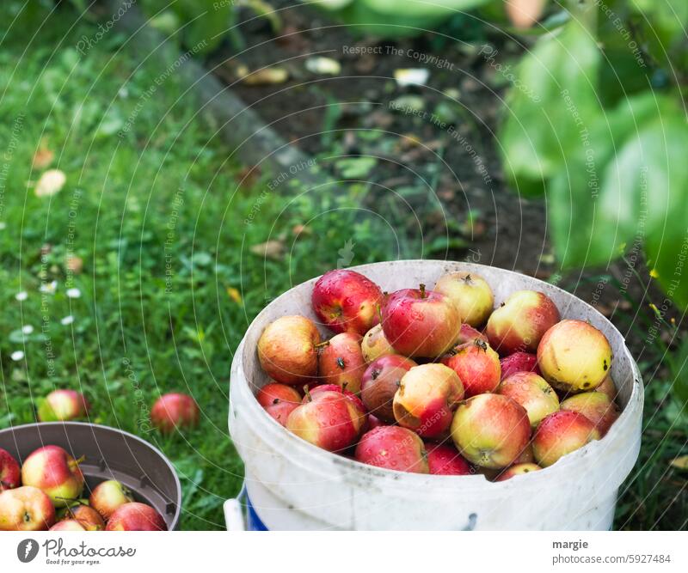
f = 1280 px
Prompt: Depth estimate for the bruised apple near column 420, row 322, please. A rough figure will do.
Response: ~42 inches

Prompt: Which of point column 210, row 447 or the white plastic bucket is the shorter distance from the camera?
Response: the white plastic bucket

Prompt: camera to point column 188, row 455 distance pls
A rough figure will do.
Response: ~56 inches

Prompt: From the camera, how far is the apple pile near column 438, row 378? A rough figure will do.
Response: ~41 inches

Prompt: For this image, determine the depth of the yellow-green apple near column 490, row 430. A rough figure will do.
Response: ~40 inches

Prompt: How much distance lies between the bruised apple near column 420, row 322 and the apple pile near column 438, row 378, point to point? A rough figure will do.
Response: ~2 inches

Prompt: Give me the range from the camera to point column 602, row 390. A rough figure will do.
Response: ~44 inches

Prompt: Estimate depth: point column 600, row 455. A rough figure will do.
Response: ~39 inches

